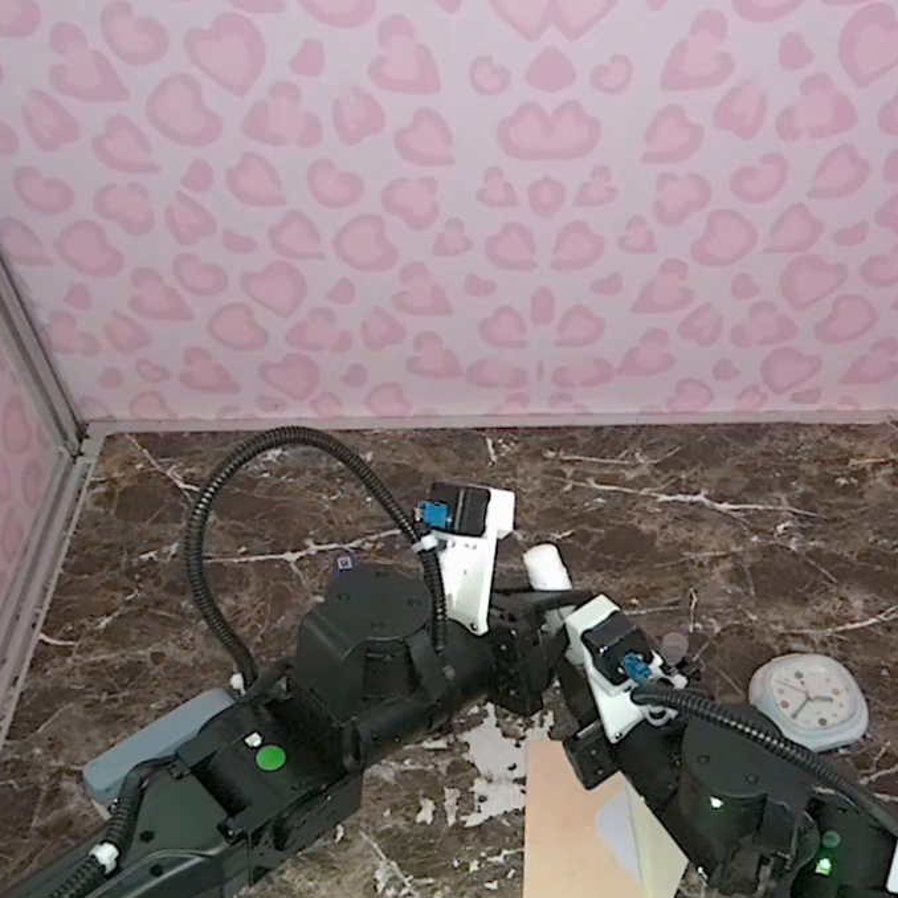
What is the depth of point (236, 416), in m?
1.257
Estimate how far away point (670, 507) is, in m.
1.155
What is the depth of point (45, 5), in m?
0.888
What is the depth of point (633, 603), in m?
1.064
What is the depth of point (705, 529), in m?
1.129
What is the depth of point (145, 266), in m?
1.095
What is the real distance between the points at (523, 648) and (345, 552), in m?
0.530
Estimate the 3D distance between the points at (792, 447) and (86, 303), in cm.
84.7
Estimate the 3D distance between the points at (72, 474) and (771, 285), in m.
0.872
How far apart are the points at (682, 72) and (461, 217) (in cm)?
26.5
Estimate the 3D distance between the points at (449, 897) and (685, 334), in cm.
68.4
